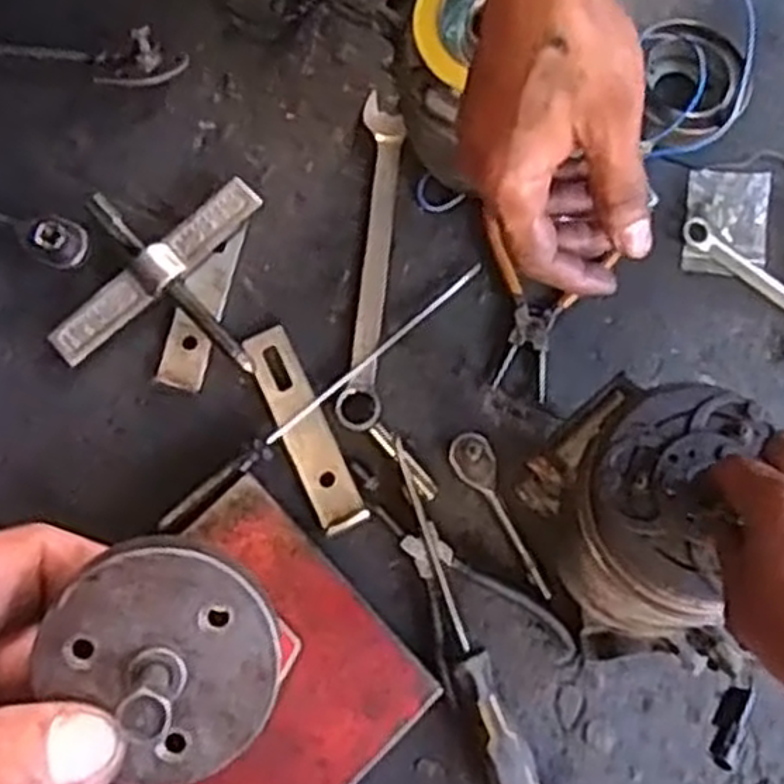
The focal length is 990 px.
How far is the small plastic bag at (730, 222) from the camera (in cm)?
74.7
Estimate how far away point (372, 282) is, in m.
0.732
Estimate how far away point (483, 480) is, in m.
0.671
